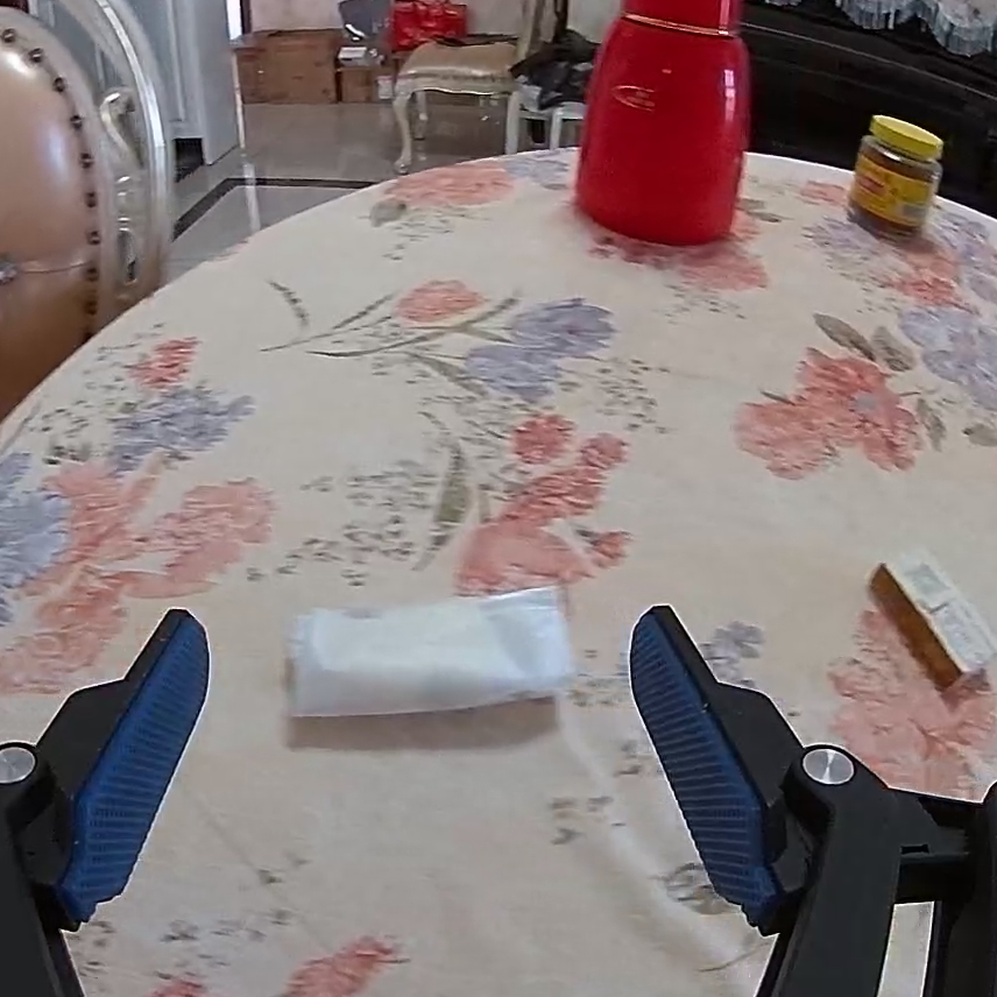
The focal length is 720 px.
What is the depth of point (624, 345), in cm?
41.3
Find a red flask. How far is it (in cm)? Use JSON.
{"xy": [670, 90], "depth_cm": 45.5}
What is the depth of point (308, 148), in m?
3.08
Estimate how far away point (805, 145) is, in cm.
188.4
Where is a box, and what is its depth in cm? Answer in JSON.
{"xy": [282, 64], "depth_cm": 350.8}
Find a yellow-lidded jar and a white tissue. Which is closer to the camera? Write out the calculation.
Yellow-lidded jar: at (896, 169), depth ≈ 53.2 cm
White tissue: at (462, 652), depth ≈ 23.2 cm
Depths: 23.2 < 53.2
Answer: white tissue
